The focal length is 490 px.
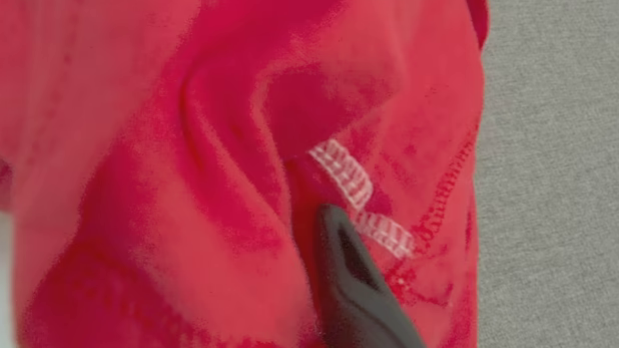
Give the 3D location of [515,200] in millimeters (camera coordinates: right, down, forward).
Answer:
(105, 13, 265)

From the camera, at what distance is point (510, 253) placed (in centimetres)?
25.5

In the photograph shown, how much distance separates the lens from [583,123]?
0.962 ft

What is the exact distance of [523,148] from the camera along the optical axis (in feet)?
0.907

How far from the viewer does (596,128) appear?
295mm

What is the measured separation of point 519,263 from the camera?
0.254 meters

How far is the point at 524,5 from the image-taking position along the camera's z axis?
31.0 cm

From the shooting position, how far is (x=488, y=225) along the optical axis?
0.838ft

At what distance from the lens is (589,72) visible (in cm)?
30.7

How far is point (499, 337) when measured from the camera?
239 millimetres
